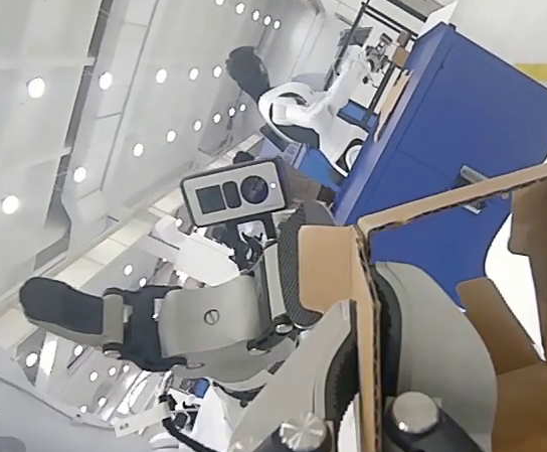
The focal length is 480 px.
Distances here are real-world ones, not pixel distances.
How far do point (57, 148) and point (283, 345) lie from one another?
608.1 cm

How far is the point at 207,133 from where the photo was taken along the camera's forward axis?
7680 millimetres

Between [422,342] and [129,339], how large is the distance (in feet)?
0.65

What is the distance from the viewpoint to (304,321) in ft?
0.77

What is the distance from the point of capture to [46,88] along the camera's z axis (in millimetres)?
5453

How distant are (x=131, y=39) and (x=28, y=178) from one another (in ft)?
6.67

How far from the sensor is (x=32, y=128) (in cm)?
543.3

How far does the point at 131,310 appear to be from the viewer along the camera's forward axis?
0.883 ft

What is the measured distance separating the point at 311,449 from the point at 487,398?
1.65 inches

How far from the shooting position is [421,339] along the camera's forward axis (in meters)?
0.10

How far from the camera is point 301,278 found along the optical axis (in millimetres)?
209

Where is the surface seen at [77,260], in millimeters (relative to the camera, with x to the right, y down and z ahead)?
(-2422, 454, 6539)

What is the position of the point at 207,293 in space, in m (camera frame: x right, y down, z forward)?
(-0.032, 0.037, 0.271)

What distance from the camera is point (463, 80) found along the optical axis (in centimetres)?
118.6

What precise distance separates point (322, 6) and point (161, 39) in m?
2.44

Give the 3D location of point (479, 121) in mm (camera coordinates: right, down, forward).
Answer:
(528, -263, 1196)

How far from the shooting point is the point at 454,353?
10.1 centimetres
